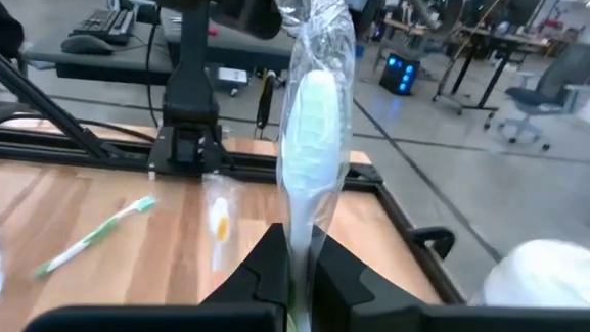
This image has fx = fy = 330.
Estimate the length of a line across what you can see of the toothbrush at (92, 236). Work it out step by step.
True size ≈ 17.9 cm
Endpoints: (35, 273), (152, 198)
Apparent size = √((152 − 35)² + (273 − 198)²) = 139 px
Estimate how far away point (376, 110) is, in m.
4.093
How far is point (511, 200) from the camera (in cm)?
274.1
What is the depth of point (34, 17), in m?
3.597
